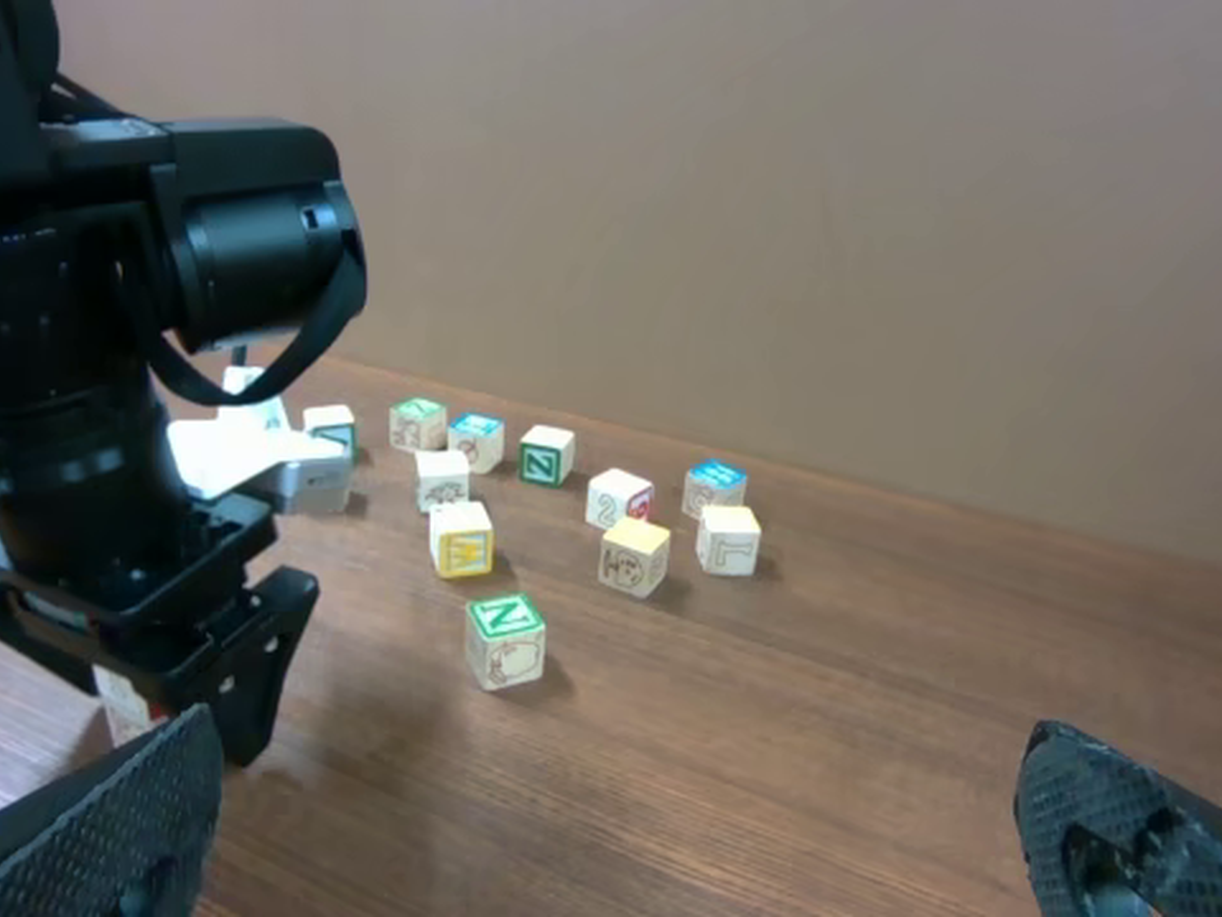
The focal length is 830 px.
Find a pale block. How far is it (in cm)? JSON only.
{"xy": [502, 620], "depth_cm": 37.8}
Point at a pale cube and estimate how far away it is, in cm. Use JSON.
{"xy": [637, 538], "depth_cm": 45.9}
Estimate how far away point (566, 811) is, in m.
0.320
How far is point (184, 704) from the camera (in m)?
0.254
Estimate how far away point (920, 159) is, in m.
0.533
